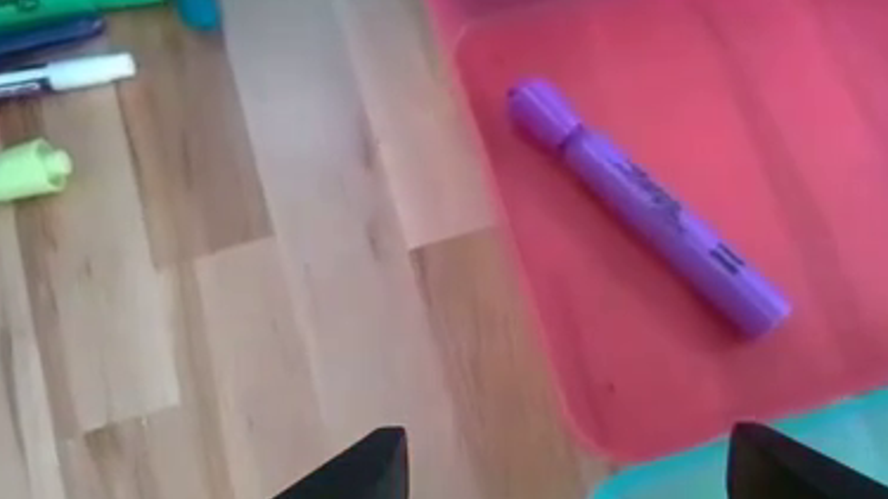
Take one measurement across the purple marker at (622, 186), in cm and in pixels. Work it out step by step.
Actual size ≈ 12.5 cm
Opposite edges: (514, 86), (777, 328)
Size in pixels = sqrt((777 - 514)^2 + (328 - 86)^2) = 357 px
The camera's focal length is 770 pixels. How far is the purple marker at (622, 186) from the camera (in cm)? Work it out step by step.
Depth = focal length * actual size / size in pixels = 770 * 12.5 / 357 = 27.0 cm
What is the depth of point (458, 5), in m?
0.284
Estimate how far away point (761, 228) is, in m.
0.279
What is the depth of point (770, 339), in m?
0.270
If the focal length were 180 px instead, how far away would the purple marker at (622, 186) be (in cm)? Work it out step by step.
Depth = focal length * actual size / size in pixels = 180 * 12.5 / 357 = 6.3 cm
